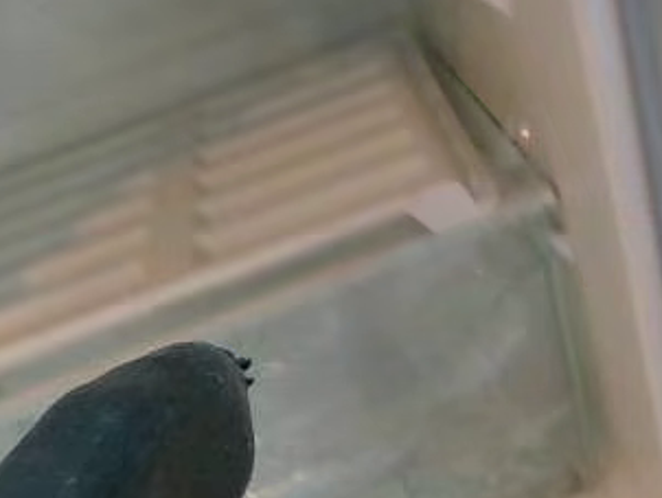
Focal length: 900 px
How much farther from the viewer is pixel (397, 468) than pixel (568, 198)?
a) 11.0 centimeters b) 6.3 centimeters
a) 11.0 centimeters

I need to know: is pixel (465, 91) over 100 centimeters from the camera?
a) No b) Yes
a) No

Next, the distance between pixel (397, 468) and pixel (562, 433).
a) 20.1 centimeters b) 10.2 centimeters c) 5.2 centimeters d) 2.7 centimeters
b) 10.2 centimeters

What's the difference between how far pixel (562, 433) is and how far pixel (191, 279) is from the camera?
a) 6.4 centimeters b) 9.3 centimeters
b) 9.3 centimeters

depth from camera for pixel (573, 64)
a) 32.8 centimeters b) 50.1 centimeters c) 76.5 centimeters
a) 32.8 centimeters

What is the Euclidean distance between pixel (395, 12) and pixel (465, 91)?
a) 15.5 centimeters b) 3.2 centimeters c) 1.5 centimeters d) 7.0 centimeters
a) 15.5 centimeters

